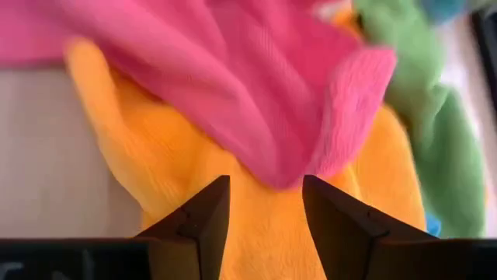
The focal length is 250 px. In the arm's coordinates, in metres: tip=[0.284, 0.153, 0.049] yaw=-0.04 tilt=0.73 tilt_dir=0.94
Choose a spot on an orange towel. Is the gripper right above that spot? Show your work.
Orange towel: at (256, 226)
Going straight down, the gripper lands at: (243, 187)
Offset right in the picture ≈ 0.005 m
Offset up in the picture ≈ -0.019 m
Picture right, in the arm's axes = (cos(yaw), sin(yaw)) = (cos(-0.04), sin(-0.04)) = (0.999, -0.040)
Picture up, in the arm's axes = (-sin(yaw), cos(yaw)) = (0.040, 0.999)
Move = offset right * picture right + offset up * picture up = 0.005 * (0.999, -0.040) + (-0.019) * (0.040, 0.999) = (0.004, -0.019) m
Goal = tip + move = (0.284, 0.153) + (0.004, -0.019) = (0.288, 0.134) m
Distance to move = sqrt(0.004^2 + (-0.019)^2) = 0.019 m
Lined up (within 0.02 m)? 0.019 < 0.02, so yes
